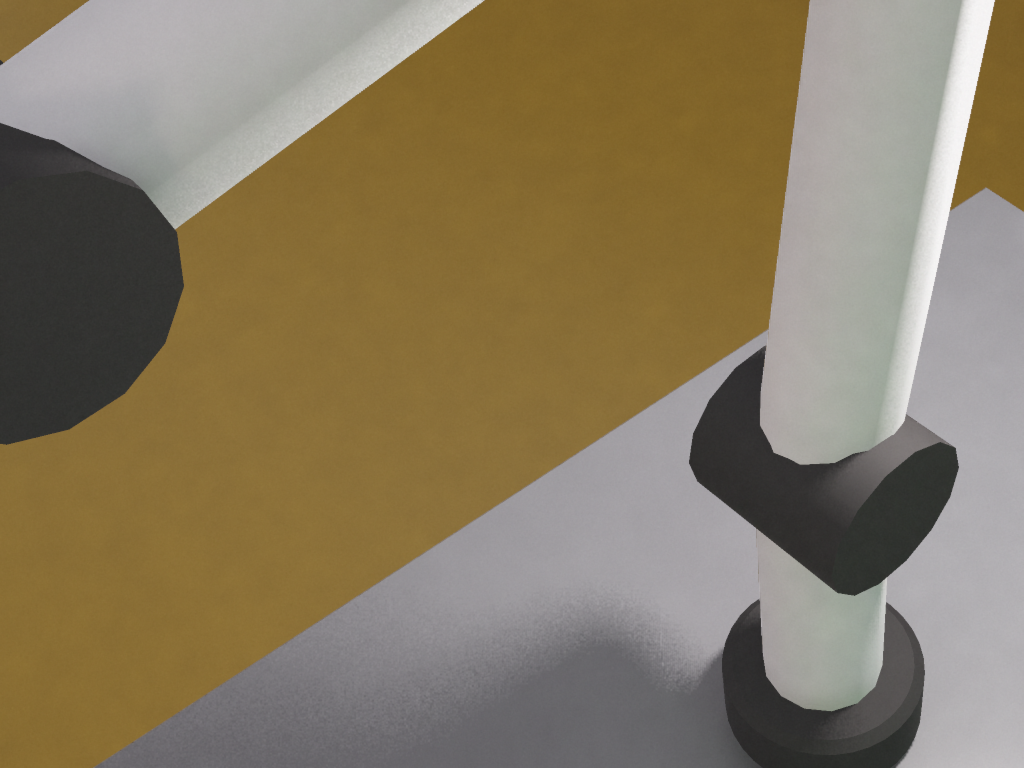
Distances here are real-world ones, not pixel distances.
> what is distance between pixel column 930, row 516 and pixel column 1010, row 442
Reply in plain English.
Roughly 20.7cm in a straight line.
> what is distance between pixel column 87, row 720 and pixel column 506, row 713
Reply in plain English.
Roughly 107.0cm in a straight line.
> what is distance between pixel column 787, row 757 and pixel column 850, row 709
Reply in plain English.
Roughly 3.0cm in a straight line.
> Which sits further from the lens, pixel column 787, row 757 or pixel column 697, row 59? Reply in plain English.
It would be pixel column 697, row 59.
> In this image, is pixel column 506, row 713 over 92cm away from the camera?
No
> Give me the depth of pixel column 850, row 709. Reply in plain English.
57.7cm, roughly.
> Depth estimate for pixel column 87, row 720, please. Reply in plain English.
The camera is 159.4cm from pixel column 87, row 720.
> Depth to pixel column 1010, row 442, please. Reply in plain English.
The camera is 68.9cm from pixel column 1010, row 442.
